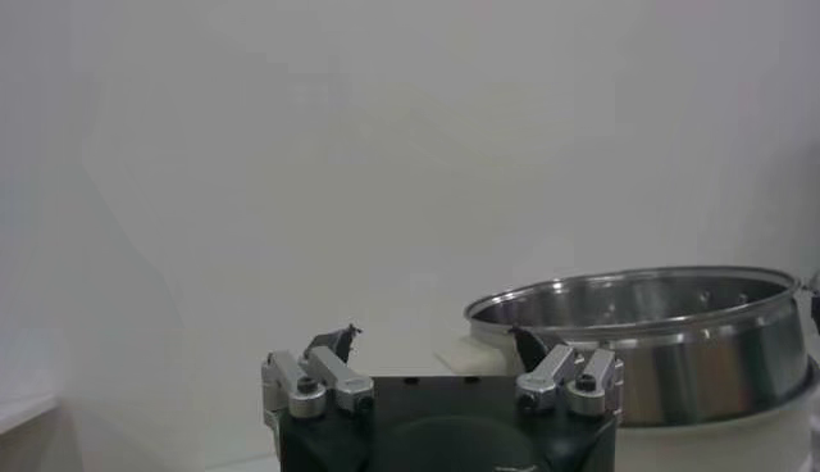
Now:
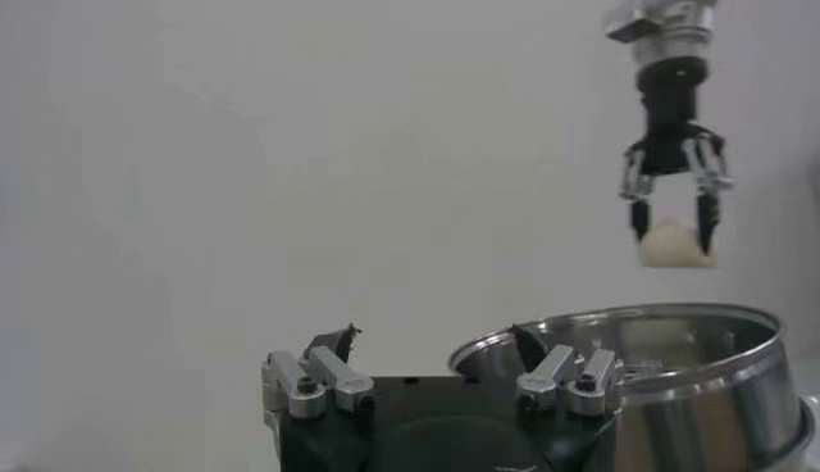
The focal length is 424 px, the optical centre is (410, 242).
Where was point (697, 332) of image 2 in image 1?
[710, 294]
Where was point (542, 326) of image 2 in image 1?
[557, 286]
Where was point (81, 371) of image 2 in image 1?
[115, 316]
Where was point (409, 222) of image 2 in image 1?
[428, 184]
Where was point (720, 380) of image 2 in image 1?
[729, 327]
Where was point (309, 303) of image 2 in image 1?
[329, 260]
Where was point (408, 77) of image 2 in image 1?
[431, 38]
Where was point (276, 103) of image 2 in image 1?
[300, 61]
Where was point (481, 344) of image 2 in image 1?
[497, 299]
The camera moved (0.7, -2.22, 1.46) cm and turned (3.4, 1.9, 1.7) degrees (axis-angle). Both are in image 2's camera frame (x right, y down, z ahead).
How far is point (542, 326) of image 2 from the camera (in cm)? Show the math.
Same point in image 1: (557, 286)
Lens distortion: small
Corrected for the turn = (557, 286) rotated by (-3.4, -1.9, -1.7) degrees = (544, 307)
Parallax in y = 307 − 326 = -19 px
Pixels from centre = 307 − 242 = 65 px
Depth = (focal length × move down − pixels from centre × move ahead) / parallax = (424 × (-2.22) − 65 × 1.46) / (-19) = (-941.28 − 94.9) / (-19) = -1036.18 / (-19) = 54.5 cm
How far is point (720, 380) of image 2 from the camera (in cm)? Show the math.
Same point in image 1: (729, 327)
Lens distortion: small
Corrected for the turn = (729, 327) rotated by (-3.4, -1.9, -1.7) degrees = (714, 342)
Parallax in y = 342 − 380 = -38 px
Pixels from centre = 342 − 242 = 100 px
Depth = (focal length × move down − pixels from centre × move ahead) / parallax = (424 × (-2.22) − 100 × 1.46) / (-38) = (-941.28 − 146) / (-38) = -1087.28 / (-38) = 28.6 cm
